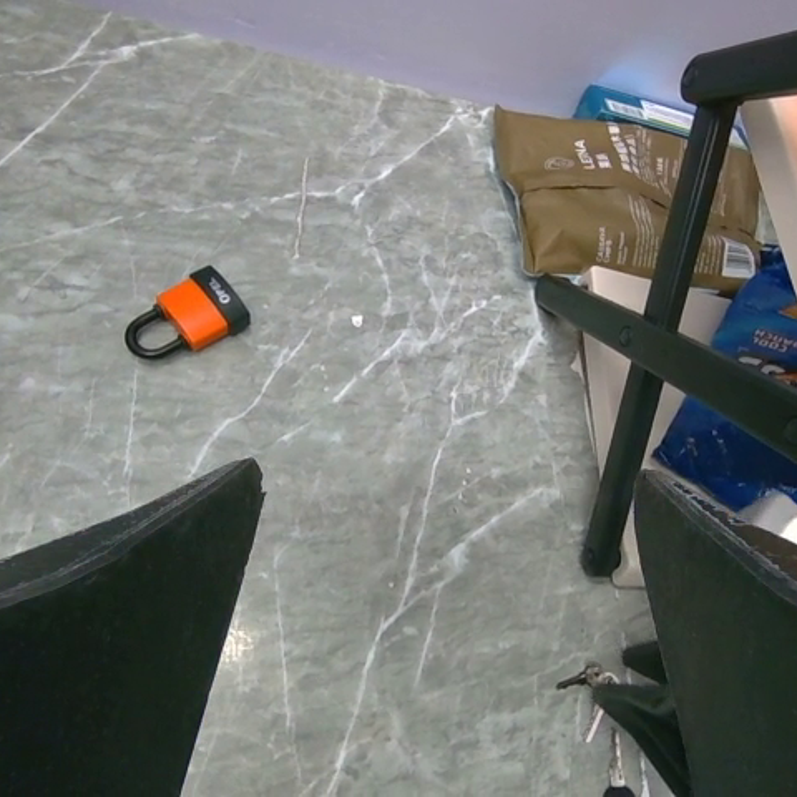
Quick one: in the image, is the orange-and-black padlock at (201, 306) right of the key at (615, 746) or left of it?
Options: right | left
left
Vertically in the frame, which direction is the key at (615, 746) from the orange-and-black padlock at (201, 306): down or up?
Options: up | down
down
